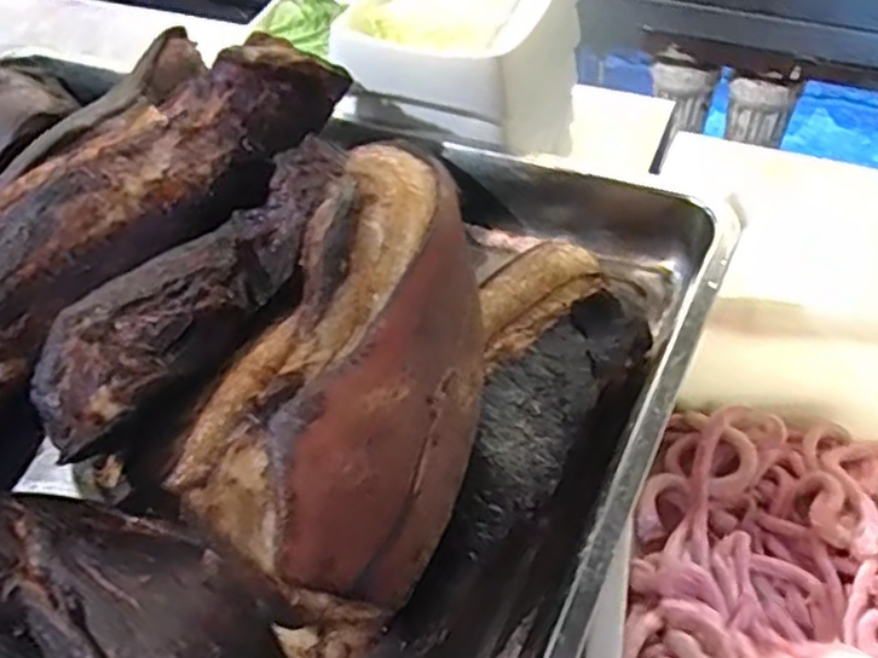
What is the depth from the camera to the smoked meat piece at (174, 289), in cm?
42.0
